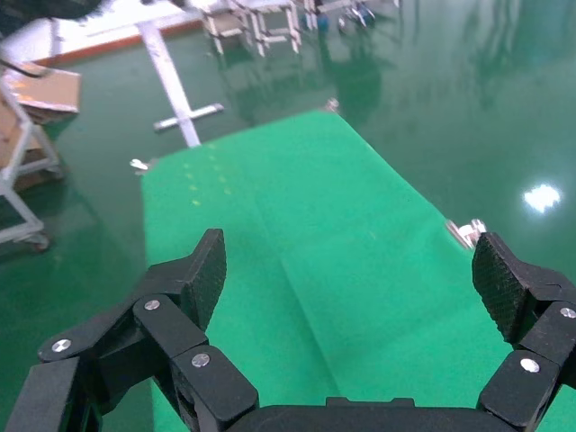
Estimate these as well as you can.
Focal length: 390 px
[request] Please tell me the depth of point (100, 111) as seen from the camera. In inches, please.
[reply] Roughly 132.4 in
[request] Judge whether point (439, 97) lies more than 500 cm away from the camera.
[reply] No
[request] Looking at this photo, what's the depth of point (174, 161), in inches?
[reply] Roughly 47.2 in
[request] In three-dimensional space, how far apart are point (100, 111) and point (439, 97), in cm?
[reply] Roughly 266.0 cm
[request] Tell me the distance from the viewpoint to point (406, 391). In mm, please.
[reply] Roughly 535 mm
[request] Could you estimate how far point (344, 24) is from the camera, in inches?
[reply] Roughly 148.8 in
